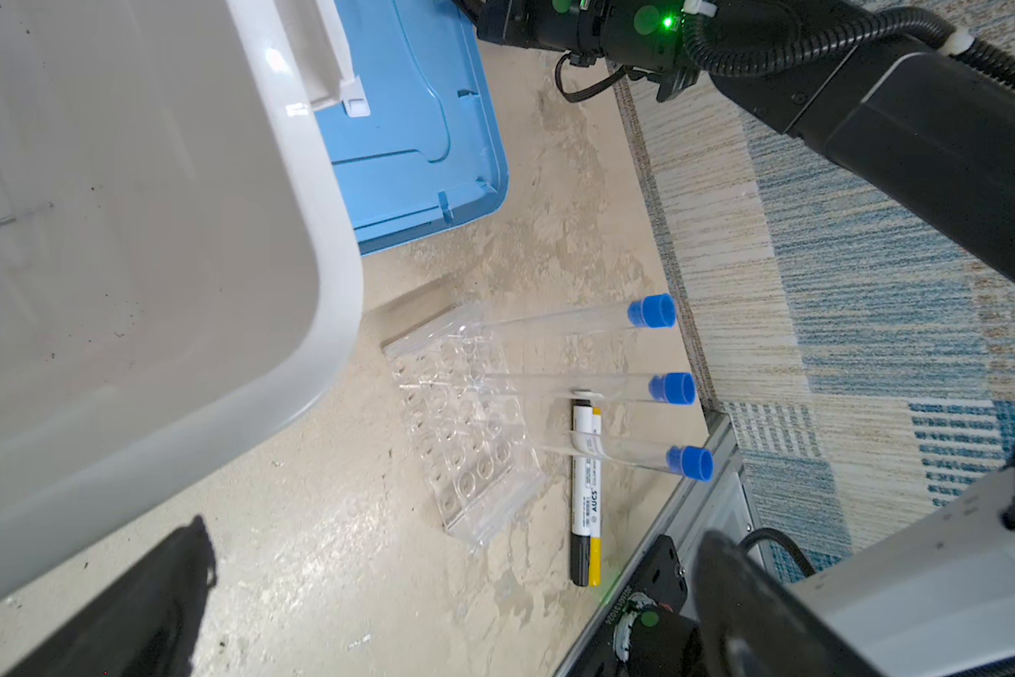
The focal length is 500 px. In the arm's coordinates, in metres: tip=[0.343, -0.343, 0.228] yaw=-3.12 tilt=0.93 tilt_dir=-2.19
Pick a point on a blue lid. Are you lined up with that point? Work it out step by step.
Blue lid: at (654, 310)
Going straight down, the gripper lands at: (187, 466)
Offset right in the image ~ 0.173 m
Offset up in the image ~ 0.069 m
Image right, in the arm's axes = (cos(yaw), sin(yaw)) = (cos(-3.12), sin(-3.12)) = (-1.000, -0.022)
Image up, in the arm's axes = (-sin(yaw), cos(yaw)) = (0.022, -1.000)
Move = offset right * image right + offset up * image up = 0.173 * (-1.000, -0.022) + 0.069 * (0.022, -1.000) = (-0.171, -0.073) m
Target = tip + move = (0.343, -0.343) + (-0.171, -0.073) = (0.172, -0.416) m
Length of the move = sqrt((-0.171)**2 + (-0.073)**2) = 0.186 m
Lined up (within 0.02 m)? 0.186 >= 0.02, so no
